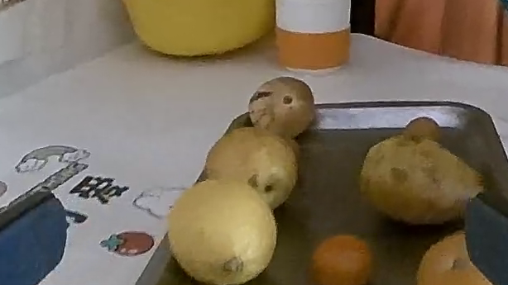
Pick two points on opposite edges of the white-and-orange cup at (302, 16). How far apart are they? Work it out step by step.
Physical size ≈ 7.6 cm
Edges: (275, 14), (350, 20)
Size in the image = √((350 − 275)² + (20 − 14)²) = 75 px
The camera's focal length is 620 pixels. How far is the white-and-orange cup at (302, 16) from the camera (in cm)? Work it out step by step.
Depth = focal length × physical size ÷ size in the image = 620 × 7.6 ÷ 75 = 62.8 cm
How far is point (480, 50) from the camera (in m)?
0.914
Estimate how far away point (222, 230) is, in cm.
29.2
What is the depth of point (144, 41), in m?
0.689
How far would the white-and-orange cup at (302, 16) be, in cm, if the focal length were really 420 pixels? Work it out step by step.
Depth = focal length × physical size ÷ size in the image = 420 × 7.6 ÷ 75 = 42.6 cm
